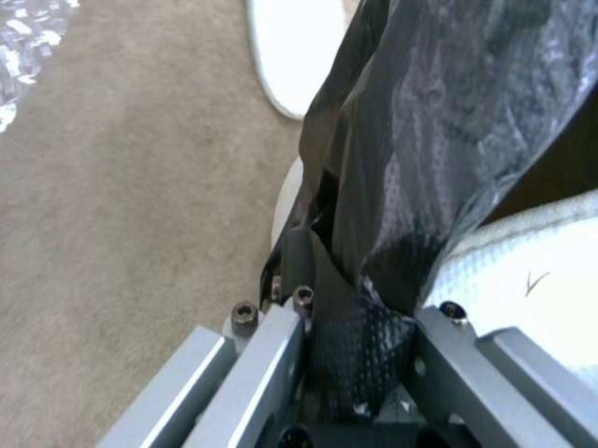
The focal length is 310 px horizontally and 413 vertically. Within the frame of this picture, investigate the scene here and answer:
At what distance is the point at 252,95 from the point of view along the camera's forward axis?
1.198ft

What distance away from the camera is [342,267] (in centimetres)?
9.1

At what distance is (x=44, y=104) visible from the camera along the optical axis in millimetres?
267

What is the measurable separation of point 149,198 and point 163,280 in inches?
2.58

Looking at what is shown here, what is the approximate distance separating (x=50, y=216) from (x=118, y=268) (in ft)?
0.213

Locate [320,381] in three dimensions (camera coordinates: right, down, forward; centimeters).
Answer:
(0.7, 3.5, 9.0)

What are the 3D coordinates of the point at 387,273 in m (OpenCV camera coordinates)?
(0.023, 0.010, 0.078)

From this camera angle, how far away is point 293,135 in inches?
15.47

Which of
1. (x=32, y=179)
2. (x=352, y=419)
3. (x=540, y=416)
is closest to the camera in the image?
(x=540, y=416)

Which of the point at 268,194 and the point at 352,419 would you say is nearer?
the point at 352,419

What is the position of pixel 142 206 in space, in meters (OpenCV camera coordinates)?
(-0.158, -0.013, 0.307)

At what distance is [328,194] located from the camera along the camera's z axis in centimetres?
11.8

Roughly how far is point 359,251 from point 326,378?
0.099 ft

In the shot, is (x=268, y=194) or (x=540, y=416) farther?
(x=268, y=194)

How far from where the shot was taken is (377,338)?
0.261 feet

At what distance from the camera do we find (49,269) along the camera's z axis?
269 millimetres

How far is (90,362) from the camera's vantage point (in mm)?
284

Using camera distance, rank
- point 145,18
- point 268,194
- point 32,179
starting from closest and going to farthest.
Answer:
point 32,179 → point 145,18 → point 268,194

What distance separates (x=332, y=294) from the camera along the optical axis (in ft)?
0.288

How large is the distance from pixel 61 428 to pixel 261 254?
227mm

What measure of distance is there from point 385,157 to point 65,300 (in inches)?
12.42

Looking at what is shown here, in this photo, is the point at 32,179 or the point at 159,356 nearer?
the point at 32,179
